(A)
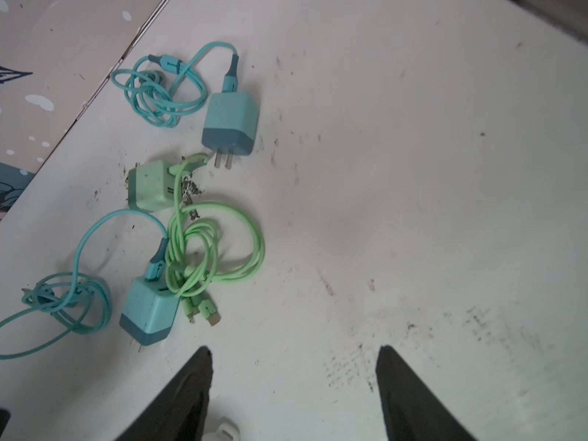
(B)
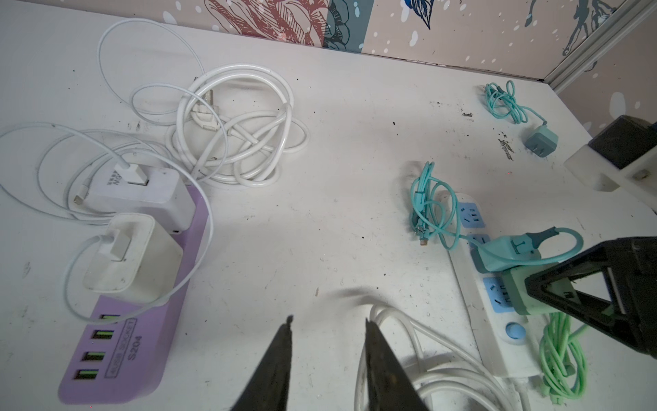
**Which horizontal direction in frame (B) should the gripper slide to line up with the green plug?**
Right

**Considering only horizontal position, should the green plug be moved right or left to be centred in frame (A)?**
Right

